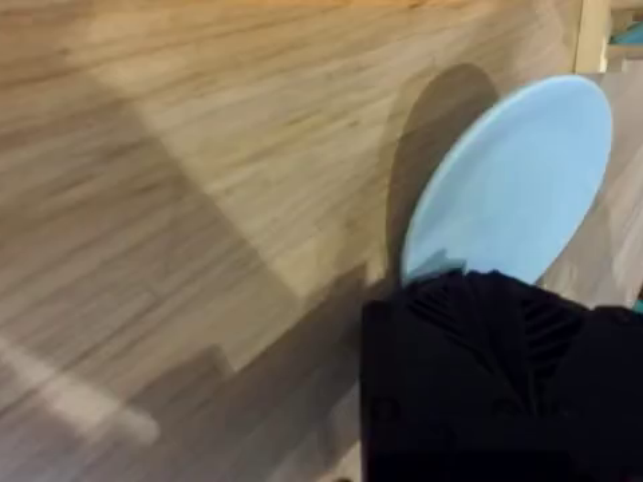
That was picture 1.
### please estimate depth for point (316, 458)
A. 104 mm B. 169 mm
B

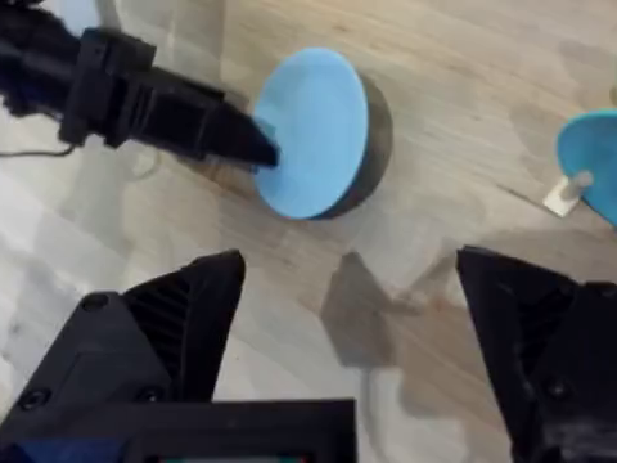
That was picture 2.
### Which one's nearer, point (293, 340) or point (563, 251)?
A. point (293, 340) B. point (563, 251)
B

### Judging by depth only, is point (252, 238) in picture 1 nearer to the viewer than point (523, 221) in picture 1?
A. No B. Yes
B

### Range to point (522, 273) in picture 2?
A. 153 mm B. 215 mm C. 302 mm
A

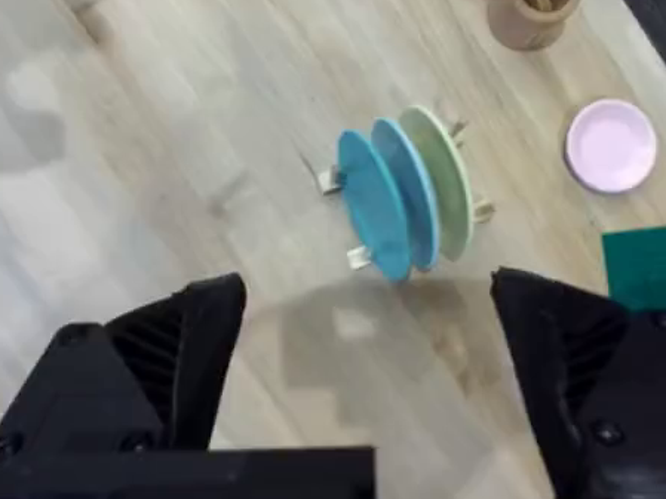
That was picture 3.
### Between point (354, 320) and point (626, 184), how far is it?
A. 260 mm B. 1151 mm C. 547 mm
A

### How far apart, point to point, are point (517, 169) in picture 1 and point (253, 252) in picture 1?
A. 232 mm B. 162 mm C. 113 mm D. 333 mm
C

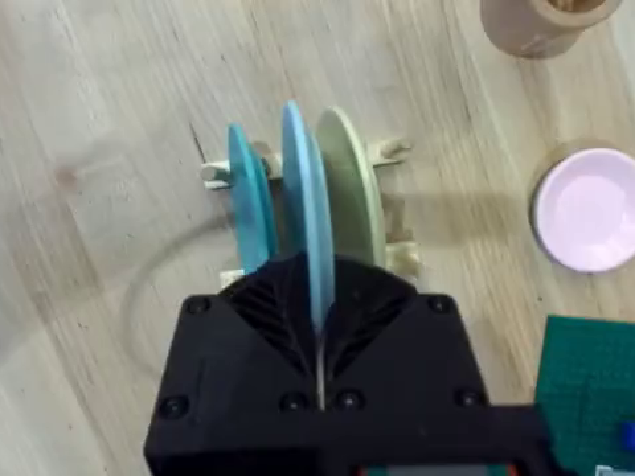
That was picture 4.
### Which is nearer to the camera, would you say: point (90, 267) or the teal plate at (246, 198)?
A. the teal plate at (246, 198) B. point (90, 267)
A

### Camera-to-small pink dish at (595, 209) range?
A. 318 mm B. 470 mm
A

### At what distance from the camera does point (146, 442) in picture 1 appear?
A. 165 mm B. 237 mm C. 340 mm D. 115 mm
D

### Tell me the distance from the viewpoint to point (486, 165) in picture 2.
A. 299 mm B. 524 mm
A

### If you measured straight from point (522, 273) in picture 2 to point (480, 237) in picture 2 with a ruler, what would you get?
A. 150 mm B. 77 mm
A

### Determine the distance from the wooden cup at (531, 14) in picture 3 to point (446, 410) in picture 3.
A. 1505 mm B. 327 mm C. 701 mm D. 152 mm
B

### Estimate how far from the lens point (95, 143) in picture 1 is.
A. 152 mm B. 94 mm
B

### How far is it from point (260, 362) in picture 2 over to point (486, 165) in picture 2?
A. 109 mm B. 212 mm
B

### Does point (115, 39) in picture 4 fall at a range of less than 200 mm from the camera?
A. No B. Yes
A

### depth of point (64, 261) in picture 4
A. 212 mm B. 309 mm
B

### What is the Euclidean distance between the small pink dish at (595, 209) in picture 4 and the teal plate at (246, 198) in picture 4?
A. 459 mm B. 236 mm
B

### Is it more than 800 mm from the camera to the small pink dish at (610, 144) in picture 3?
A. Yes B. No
B

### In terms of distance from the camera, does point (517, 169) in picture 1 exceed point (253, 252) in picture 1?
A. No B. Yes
B

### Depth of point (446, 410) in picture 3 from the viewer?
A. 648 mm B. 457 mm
B

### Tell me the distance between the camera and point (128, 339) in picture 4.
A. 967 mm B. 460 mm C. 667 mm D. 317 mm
D

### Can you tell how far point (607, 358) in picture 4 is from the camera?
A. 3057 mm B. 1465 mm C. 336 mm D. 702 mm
C

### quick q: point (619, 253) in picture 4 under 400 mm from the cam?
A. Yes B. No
A

